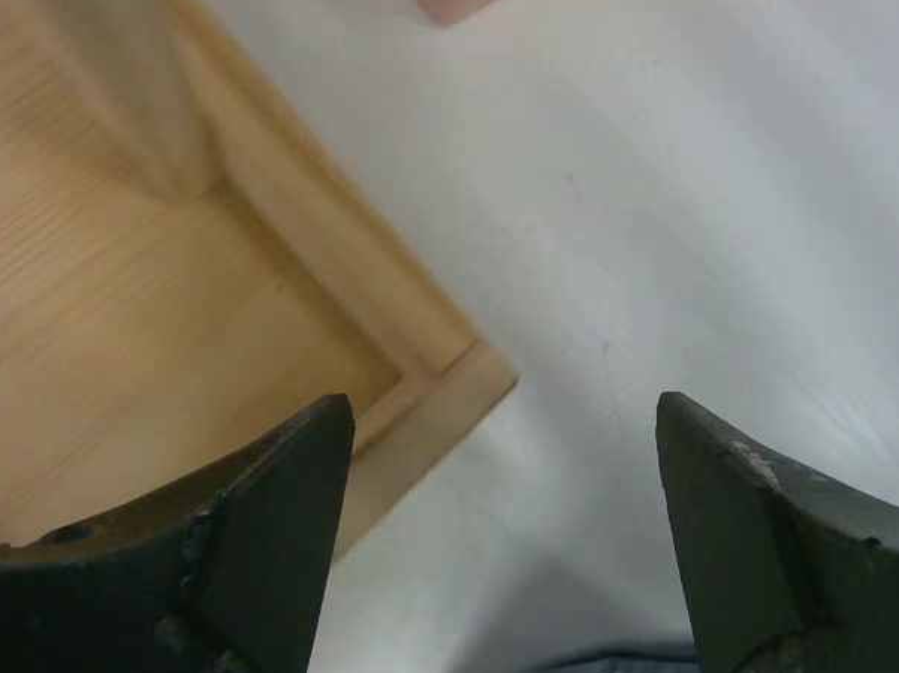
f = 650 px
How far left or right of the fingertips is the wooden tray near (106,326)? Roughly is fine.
left 11 centimeters
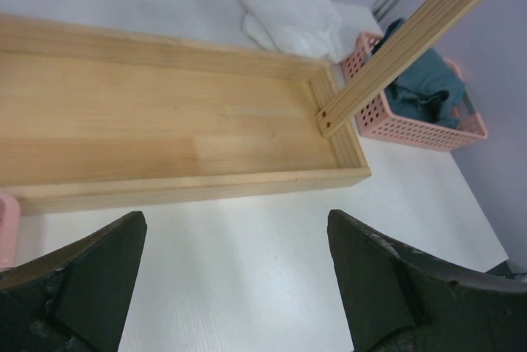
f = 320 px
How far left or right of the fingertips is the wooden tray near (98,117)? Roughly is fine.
left 18 centimeters
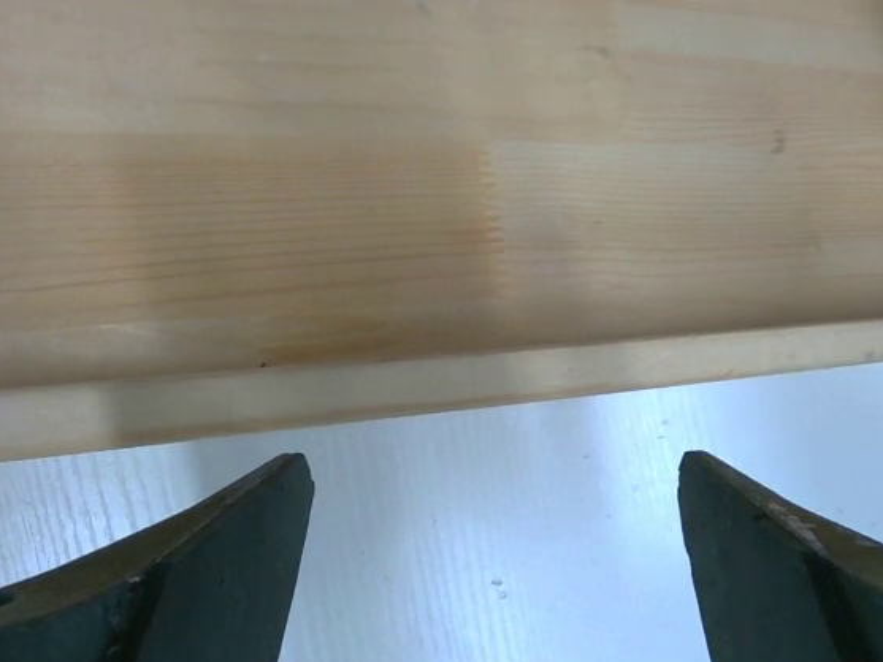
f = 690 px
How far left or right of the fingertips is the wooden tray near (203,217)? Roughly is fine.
left 9 centimeters
